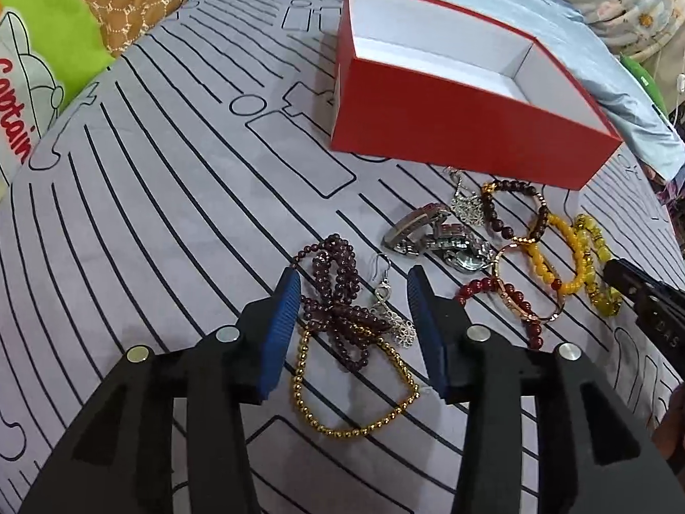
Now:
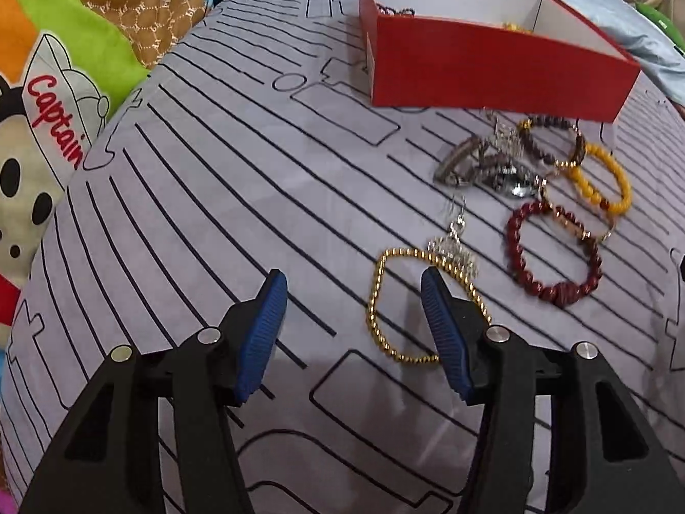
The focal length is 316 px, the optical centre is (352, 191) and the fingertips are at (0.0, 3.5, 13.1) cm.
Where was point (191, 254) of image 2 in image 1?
[121, 288]
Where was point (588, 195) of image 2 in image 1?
[541, 273]
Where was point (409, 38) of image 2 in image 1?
[381, 84]
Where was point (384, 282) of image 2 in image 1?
[311, 349]
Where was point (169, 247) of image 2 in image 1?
[102, 277]
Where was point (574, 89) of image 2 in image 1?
[546, 155]
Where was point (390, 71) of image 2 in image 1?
[355, 114]
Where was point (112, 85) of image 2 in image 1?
[70, 74]
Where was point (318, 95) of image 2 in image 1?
[275, 126]
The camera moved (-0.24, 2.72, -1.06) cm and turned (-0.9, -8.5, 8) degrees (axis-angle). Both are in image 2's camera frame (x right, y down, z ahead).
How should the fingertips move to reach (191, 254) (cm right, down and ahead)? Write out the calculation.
Same point in image 1: (121, 288)
Lens distortion: too large to triangulate
Depth ≈ 13.9 cm
Right of the camera ≈ -7.9 cm
Down from the camera ≈ 3.1 cm
Offset = (right, down, depth) − fingertips = (-7.9, 3.1, 13.9) − (0.0, 3.5, 13.1) = (-7.9, -0.4, 0.8) cm
Is that point where the fingertips would close? no
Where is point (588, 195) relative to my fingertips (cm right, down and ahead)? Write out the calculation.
Same point in image 1: (541, 273)
Lens distortion: too large to triangulate
Depth ≈ 15.6 cm
Right of the camera ≈ 14.7 cm
Down from the camera ≈ 0.3 cm
Offset = (right, down, depth) − fingertips = (14.7, 0.3, 15.6) − (0.0, 3.5, 13.1) = (14.7, -3.2, 2.5) cm
Is that point where the fingertips would close? no
